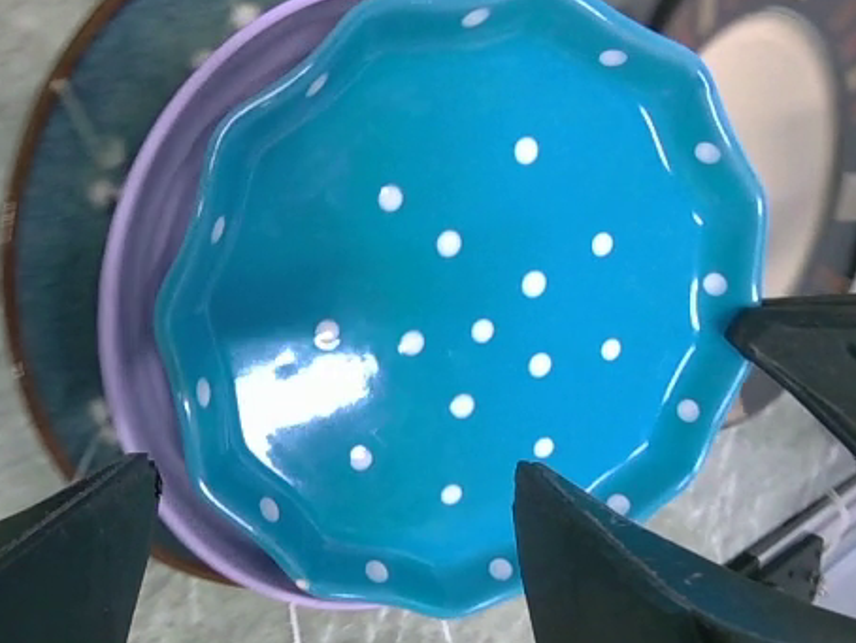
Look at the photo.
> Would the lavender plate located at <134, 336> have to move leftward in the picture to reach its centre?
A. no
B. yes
A. no
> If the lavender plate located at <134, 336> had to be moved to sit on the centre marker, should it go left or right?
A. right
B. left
A. right
